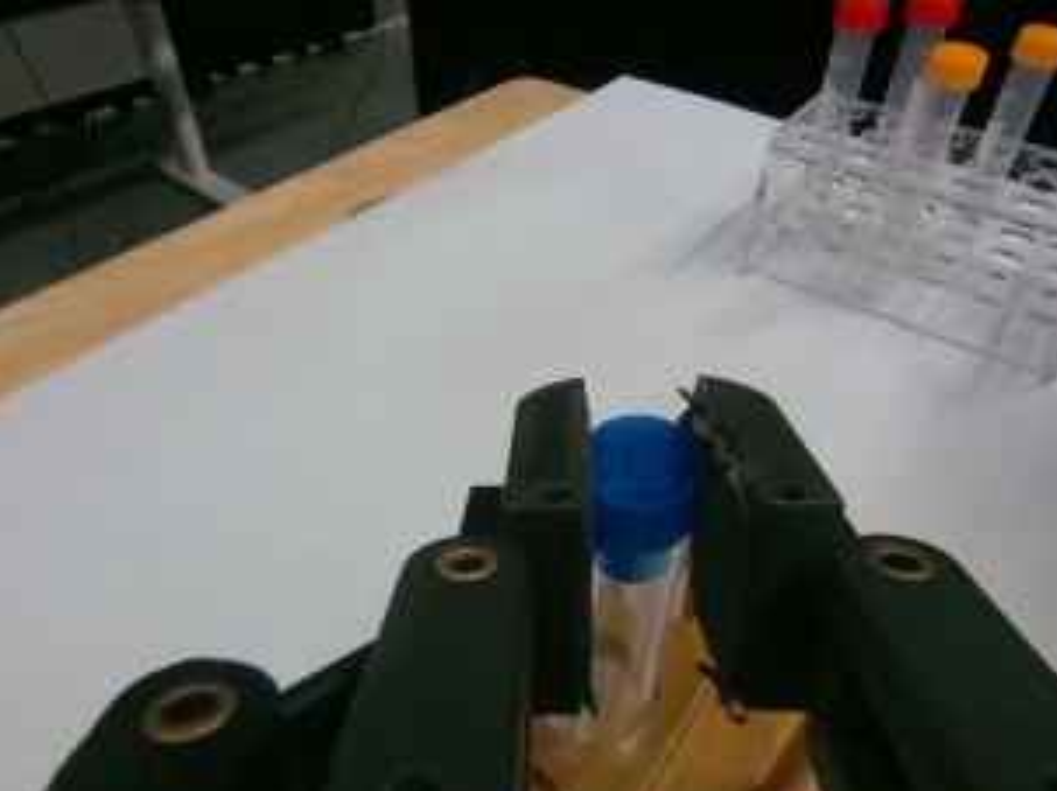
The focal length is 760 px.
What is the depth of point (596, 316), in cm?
36.5
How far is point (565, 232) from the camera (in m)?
0.42
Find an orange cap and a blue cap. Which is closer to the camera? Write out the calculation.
Orange cap: pixel (1044, 43), depth ~ 31.8 cm
Blue cap: pixel (642, 463), depth ~ 9.1 cm
Comparison: 9.1 < 31.8
Closer: blue cap
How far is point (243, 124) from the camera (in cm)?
197.1
